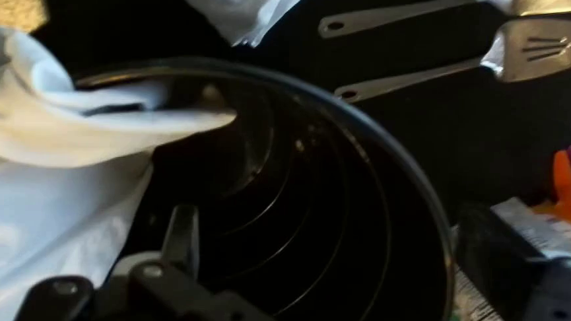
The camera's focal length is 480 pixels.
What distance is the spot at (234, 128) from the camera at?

0.482 m.

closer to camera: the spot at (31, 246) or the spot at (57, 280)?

The spot at (57, 280).

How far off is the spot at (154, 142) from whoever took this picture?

0.208 m.

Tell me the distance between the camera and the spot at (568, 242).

0.479 m.

